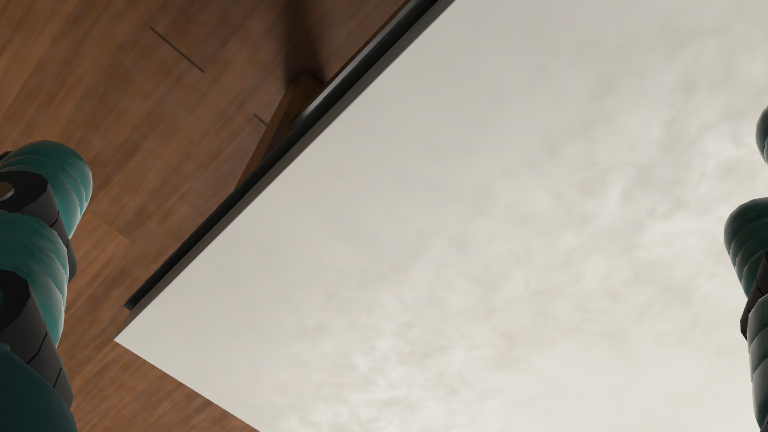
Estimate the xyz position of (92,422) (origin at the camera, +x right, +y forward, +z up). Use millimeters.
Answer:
(-950, 2039, -673)

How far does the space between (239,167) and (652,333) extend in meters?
1.07

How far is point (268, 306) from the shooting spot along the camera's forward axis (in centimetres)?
68.5

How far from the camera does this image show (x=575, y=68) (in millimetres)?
524

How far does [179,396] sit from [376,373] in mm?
1421

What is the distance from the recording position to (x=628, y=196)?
1.923 ft

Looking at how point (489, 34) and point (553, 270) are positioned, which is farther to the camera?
point (553, 270)

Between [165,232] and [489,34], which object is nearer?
[489,34]

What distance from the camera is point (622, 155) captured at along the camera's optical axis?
56.4 centimetres

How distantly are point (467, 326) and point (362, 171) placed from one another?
0.718 ft

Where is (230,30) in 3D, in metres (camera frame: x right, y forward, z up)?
(-0.325, 1.324, 0.393)

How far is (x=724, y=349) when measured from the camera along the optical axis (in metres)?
0.68

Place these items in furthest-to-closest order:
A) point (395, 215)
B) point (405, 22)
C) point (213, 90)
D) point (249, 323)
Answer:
point (213, 90)
point (249, 323)
point (395, 215)
point (405, 22)

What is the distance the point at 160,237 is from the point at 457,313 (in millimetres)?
1157

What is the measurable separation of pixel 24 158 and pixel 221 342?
0.63 metres

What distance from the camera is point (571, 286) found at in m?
0.65

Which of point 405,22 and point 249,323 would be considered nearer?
point 405,22

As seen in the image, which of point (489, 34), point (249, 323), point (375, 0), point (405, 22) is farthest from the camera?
point (375, 0)

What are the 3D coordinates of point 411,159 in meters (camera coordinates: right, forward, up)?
(0.025, 0.579, 0.052)

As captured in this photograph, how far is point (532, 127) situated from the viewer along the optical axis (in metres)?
0.56

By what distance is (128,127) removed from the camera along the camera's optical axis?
1.46 m

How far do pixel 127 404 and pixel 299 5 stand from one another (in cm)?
139.7

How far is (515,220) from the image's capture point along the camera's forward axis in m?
0.61
